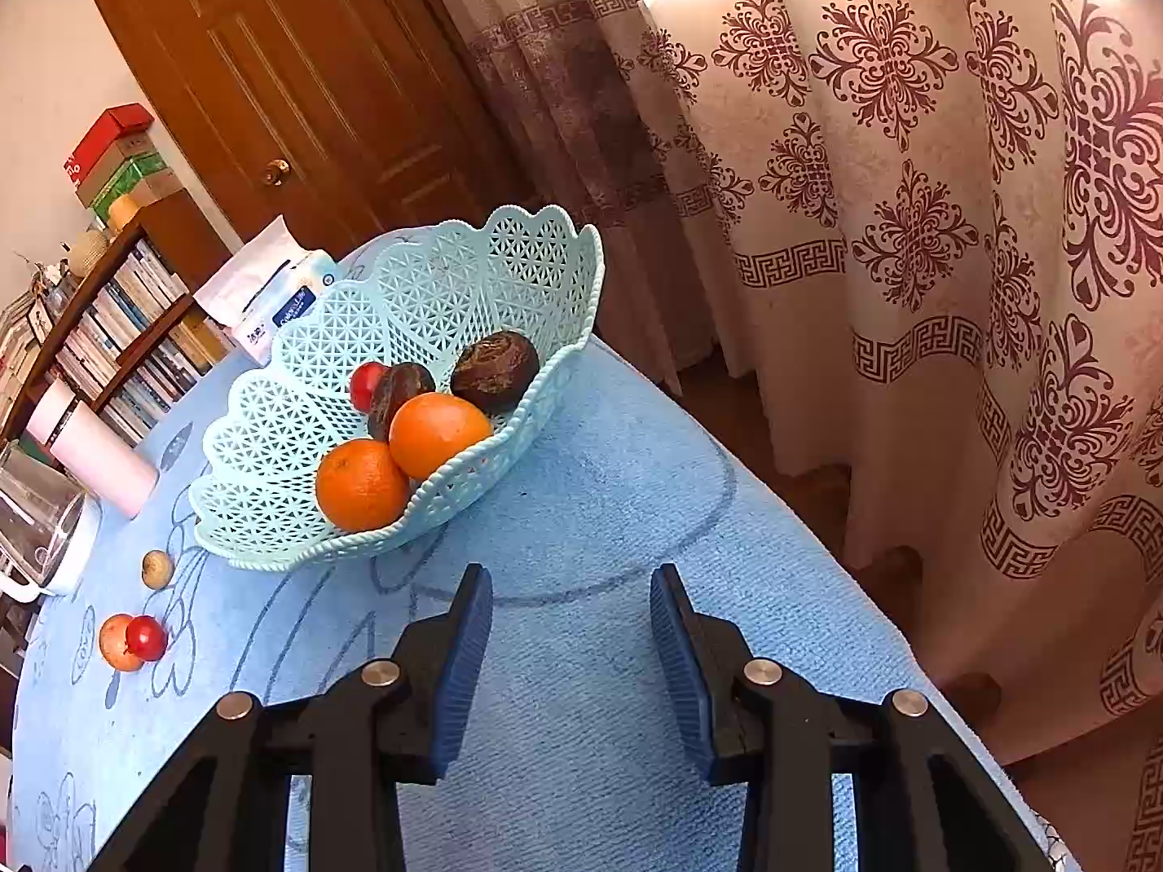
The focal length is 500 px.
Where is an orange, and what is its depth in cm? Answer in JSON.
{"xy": [433, 429], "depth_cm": 17.5}
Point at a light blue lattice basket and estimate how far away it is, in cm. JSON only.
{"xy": [429, 296], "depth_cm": 27.6}
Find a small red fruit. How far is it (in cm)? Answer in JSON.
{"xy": [366, 376], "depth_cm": 24.4}
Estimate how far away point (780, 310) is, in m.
0.615
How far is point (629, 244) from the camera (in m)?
0.897
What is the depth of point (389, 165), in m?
1.073
